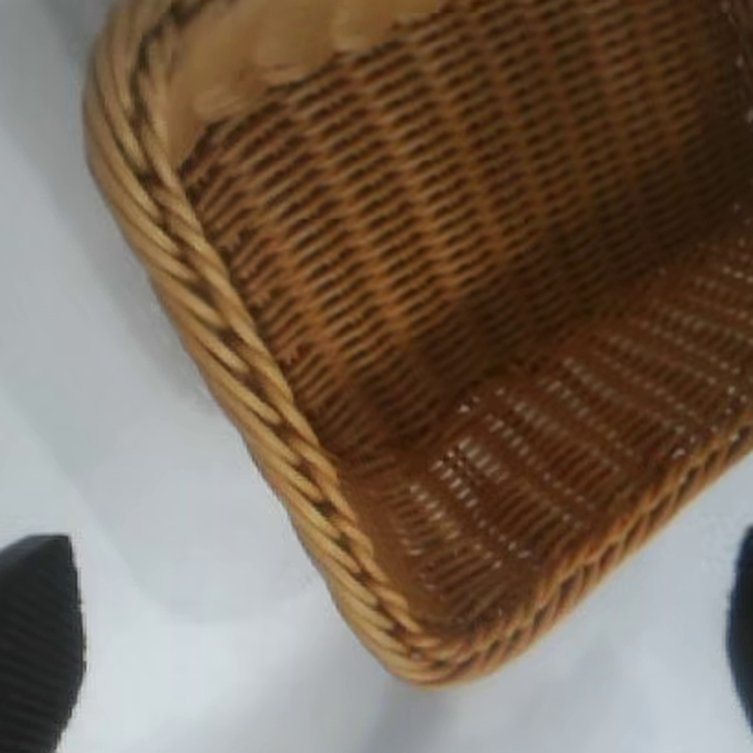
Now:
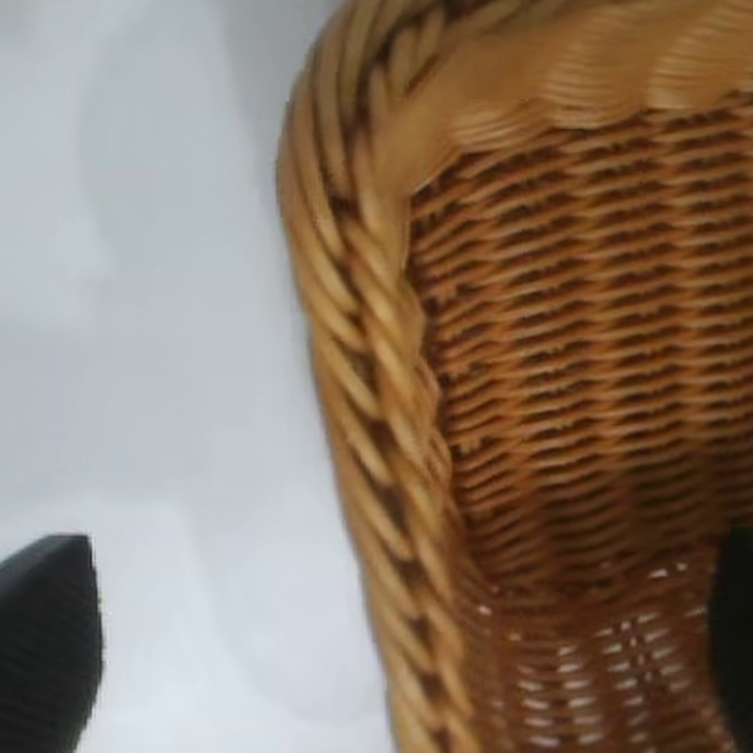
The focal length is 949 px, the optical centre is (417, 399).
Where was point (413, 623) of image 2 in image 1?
[296, 467]
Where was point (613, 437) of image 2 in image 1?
[396, 315]
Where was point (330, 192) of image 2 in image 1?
[134, 170]
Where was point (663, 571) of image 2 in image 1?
[464, 406]
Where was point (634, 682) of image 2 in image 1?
[468, 489]
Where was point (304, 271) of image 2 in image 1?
[136, 234]
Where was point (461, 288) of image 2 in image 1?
[241, 233]
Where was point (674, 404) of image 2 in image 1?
[432, 276]
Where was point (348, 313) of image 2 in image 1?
[177, 256]
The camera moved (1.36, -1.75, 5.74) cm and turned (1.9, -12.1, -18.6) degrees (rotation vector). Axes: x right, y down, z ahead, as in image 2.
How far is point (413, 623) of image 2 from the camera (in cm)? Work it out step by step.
Match in image 1: (296, 467)
Lens distortion: small
Corrected for the turn = (296, 467) rotated by (-1.9, 12.1, 18.6) degrees = (473, 488)
Shift in y = 488 − 623 = -135 px
Pixels from centre = 488 − 399 = 89 px
Depth = (focal length × move down − pixels from centre × move ahead) ÷ shift = (949 × (-1.75) − 89 × 5.74) ÷ (-135) = (-1660.75 − 510.86) ÷ (-135) = -2171.61 ÷ (-135) = 16.1 cm
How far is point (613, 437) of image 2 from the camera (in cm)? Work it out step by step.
Match in image 1: (396, 315)
Lens distortion: small
Corrected for the turn = (396, 315) rotated by (-1.9, 12.1, 18.6) degrees = (618, 375)
Shift in y = 375 − 437 = -62 px
Pixels from centre = 375 − 399 = -24 px
Depth = (focal length × move down − pixels from centre × move ahead) ÷ shift = (949 × (-1.75) − (-24) × 5.74) ÷ (-62) = (-1660.75 − (-137.76)) ÷ (-62) = -1522.99 ÷ (-62) = 24.6 cm
